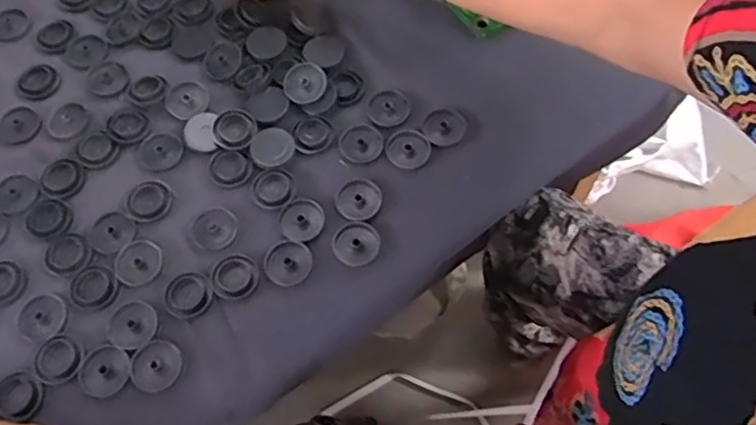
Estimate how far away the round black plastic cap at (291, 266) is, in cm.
45.9
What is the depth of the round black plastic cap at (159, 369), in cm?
42.5
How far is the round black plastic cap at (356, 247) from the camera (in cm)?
46.2
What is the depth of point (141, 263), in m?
0.454
